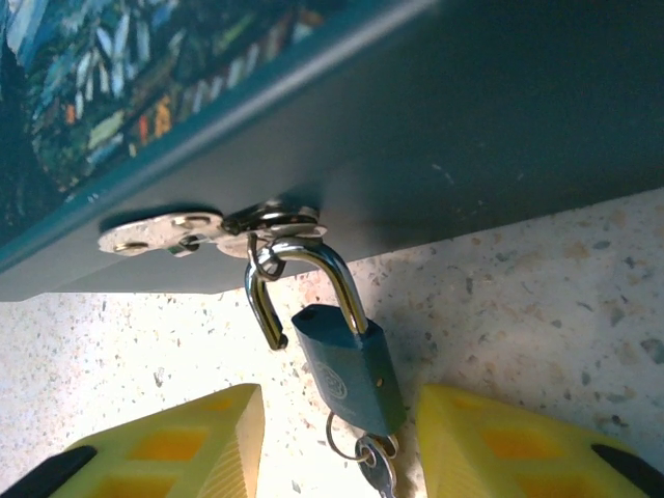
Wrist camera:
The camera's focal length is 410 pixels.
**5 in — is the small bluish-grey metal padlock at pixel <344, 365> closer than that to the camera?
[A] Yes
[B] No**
[A] Yes

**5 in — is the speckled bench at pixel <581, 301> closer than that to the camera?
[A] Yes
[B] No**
[A] Yes

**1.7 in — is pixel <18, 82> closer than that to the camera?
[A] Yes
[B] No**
[B] No

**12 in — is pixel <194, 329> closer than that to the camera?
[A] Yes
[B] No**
[A] Yes

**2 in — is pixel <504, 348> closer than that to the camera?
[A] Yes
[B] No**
[B] No

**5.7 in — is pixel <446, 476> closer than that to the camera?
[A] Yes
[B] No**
[A] Yes

